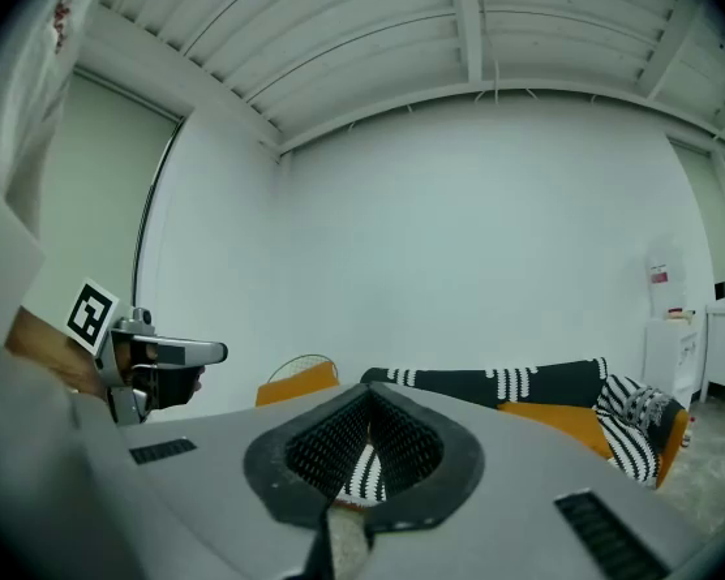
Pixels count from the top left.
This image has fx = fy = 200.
Q1. Depth of pixel (307, 179) minus depth of pixel (252, 396)? I need it in inches.
A1. roughly 17 in

Q2. Depth-wise, pixel (224, 283) or pixel (519, 245): which comes first?
A2. pixel (519, 245)

Q3. Depth check: is pixel (539, 316) in front of pixel (470, 217) from the camera's point of view?
A3. yes

Q4. Say the depth of pixel (531, 147). I need it in inches.
A4. roughly 36 in

